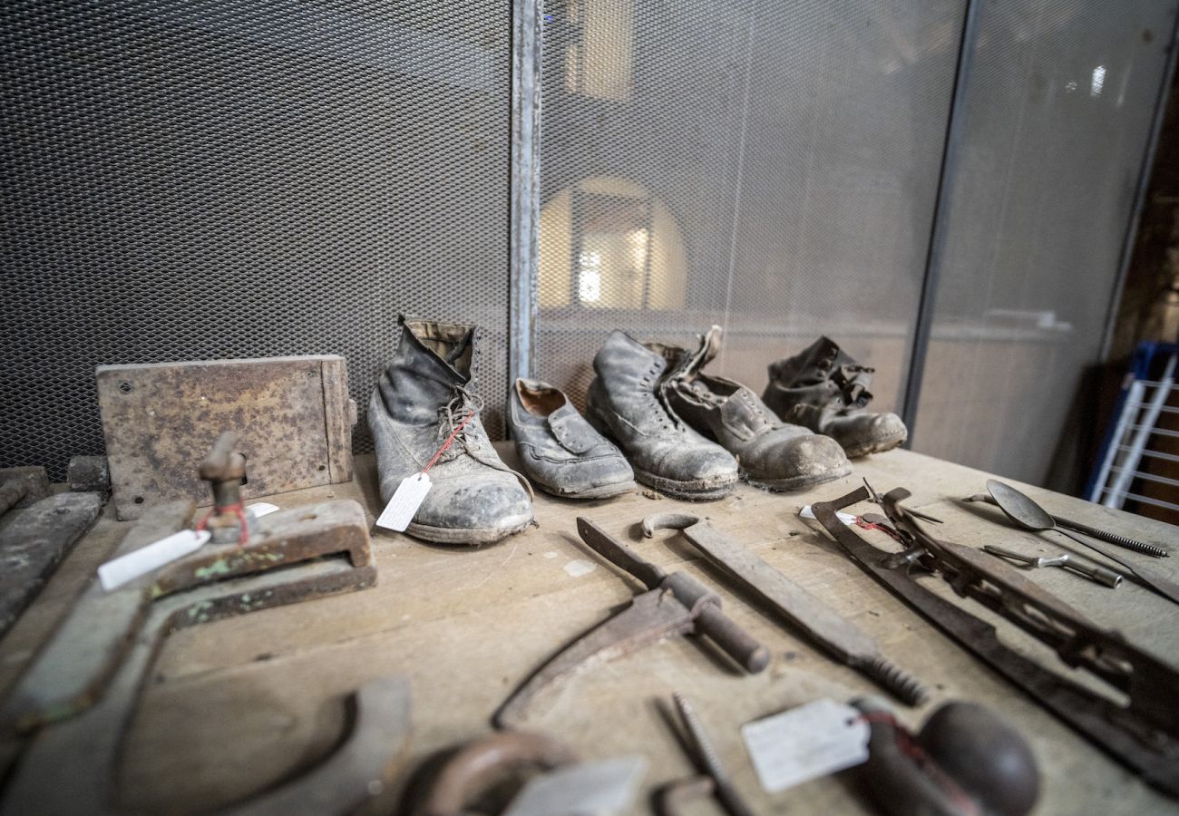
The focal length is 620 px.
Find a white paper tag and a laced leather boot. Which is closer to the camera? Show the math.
White paper tag: pixel (805, 743), depth ≈ 43.0 cm
Laced leather boot: pixel (424, 428), depth ≈ 80.8 cm
Comparison: 43.0 < 80.8
Closer to the camera: white paper tag
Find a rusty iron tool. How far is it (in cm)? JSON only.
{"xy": [639, 623], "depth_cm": 52.0}
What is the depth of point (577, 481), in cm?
78.8
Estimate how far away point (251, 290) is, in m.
0.88
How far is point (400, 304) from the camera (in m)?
0.97
